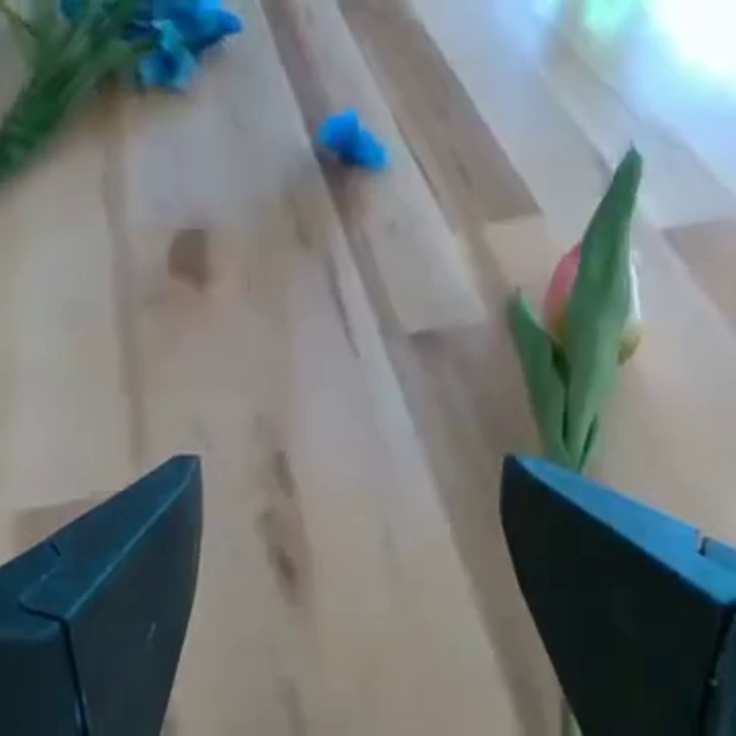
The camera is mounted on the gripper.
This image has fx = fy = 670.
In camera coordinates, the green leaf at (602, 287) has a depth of 21.5cm.
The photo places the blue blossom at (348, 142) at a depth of 30.3cm.
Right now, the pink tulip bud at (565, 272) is 15.7cm from the gripper tips.
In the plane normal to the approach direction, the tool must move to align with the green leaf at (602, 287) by 8.6cm to the right and 0.6cm up.
